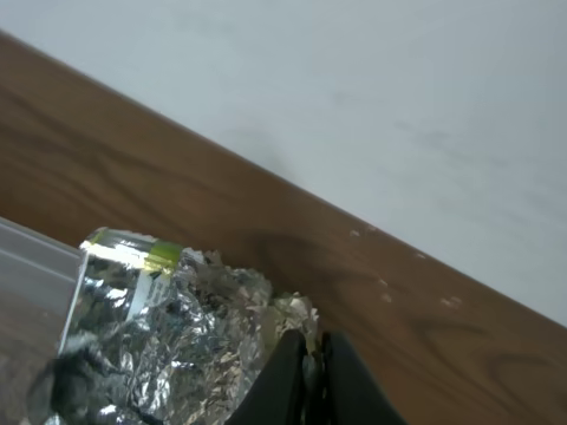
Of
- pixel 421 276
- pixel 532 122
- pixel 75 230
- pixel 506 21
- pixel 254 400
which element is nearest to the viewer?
pixel 254 400

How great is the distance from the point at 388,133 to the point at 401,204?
9.2 centimetres

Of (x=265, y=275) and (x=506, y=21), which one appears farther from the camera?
(x=265, y=275)

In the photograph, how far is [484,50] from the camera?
30.0 cm

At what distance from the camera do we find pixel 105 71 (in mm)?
474

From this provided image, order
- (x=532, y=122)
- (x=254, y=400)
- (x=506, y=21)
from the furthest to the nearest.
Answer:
1. (x=532, y=122)
2. (x=506, y=21)
3. (x=254, y=400)

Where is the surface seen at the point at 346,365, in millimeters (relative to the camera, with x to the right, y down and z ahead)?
(12, 29, 71)

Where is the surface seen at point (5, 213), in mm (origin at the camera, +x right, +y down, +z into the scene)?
(-242, 1, 353)

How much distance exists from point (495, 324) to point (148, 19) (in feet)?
1.693

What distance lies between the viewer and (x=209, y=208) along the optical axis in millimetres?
422

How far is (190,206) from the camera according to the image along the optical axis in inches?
16.40

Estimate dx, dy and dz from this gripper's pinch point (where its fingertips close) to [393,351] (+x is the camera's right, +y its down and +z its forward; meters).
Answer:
(0.106, 0.108, 0.287)

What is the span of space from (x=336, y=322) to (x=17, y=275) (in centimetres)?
27.9

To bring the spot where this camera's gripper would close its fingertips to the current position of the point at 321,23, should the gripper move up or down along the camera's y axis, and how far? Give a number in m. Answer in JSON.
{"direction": "up", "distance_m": 0.203}

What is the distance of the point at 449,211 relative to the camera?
0.413 meters

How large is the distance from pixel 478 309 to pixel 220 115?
385mm

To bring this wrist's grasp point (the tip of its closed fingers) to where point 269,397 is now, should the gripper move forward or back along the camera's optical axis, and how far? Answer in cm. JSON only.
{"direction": "back", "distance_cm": 3.3}

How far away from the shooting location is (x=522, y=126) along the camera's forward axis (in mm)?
325

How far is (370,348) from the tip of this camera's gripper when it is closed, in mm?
309

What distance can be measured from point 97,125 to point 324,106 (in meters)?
0.255

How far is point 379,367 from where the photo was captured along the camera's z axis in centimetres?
36.6

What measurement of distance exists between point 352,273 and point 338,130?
157 mm

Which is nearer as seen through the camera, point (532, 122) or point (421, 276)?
point (532, 122)

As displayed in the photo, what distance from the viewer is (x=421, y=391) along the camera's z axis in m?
0.364

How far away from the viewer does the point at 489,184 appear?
14.67 inches

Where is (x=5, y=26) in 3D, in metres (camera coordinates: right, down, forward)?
(-0.333, -0.224, 0.487)

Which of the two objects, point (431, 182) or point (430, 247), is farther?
point (430, 247)
